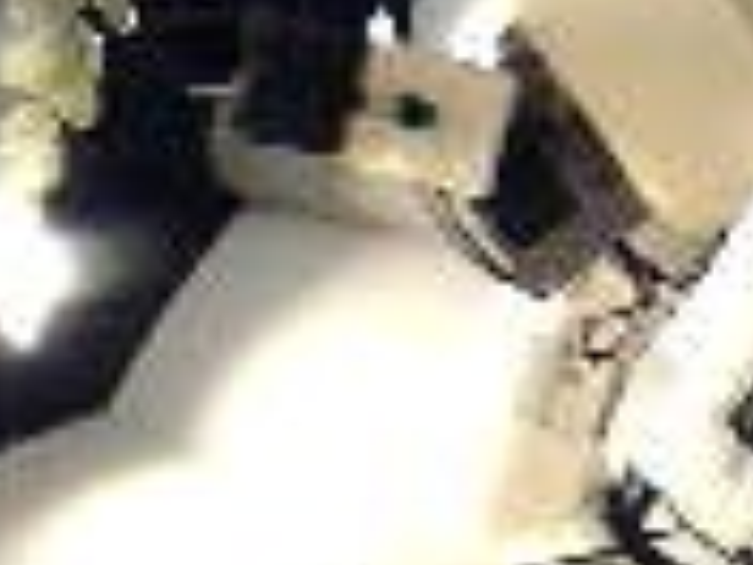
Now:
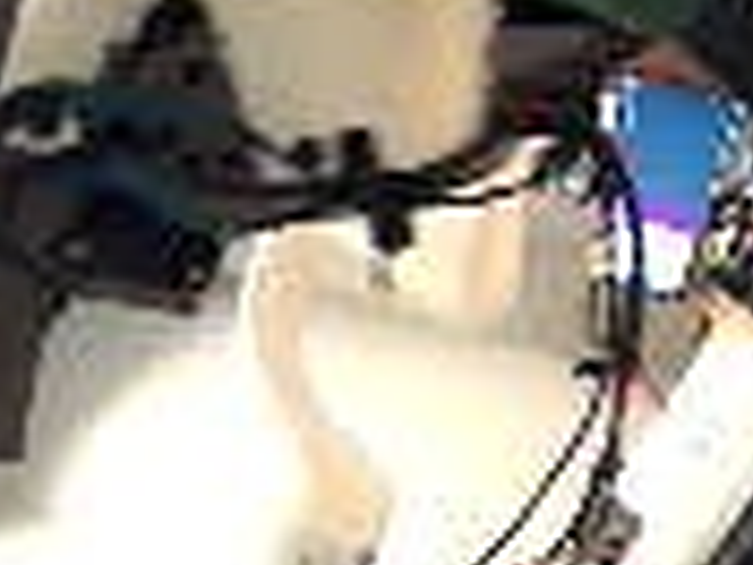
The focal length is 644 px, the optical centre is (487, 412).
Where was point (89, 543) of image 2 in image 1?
[236, 474]
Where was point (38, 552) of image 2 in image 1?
[183, 485]
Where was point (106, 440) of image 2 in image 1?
[256, 374]
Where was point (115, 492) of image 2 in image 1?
[261, 425]
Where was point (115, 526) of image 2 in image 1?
[261, 458]
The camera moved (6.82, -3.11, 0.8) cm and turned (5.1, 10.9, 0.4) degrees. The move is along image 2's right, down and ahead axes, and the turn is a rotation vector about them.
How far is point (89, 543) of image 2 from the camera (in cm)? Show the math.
Same point in image 1: (236, 474)
Lens distortion: too large to triangulate
Estimated depth ≈ 197.5 cm
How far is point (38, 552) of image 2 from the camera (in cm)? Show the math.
Same point in image 1: (183, 485)
Lens distortion: too large to triangulate
Estimated depth ≈ 188.5 cm
